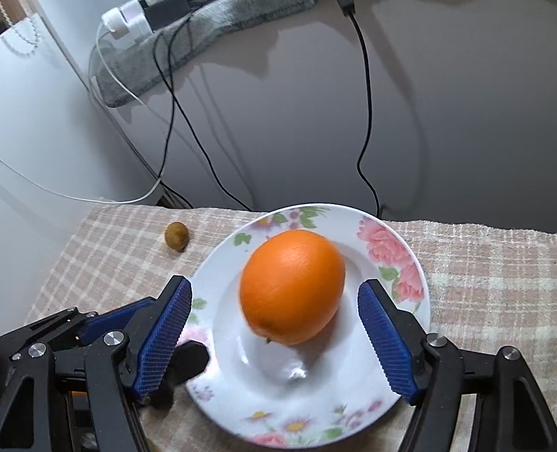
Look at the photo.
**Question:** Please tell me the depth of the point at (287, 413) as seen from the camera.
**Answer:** 14.8 cm.

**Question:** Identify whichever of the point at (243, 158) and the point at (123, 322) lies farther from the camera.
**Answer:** The point at (243, 158).

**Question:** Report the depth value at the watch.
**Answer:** Not visible.

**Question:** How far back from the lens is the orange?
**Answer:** 15.3 cm.

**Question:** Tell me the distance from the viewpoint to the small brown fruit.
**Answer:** 29.0 cm.

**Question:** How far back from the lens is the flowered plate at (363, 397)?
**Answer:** 13.7 cm.

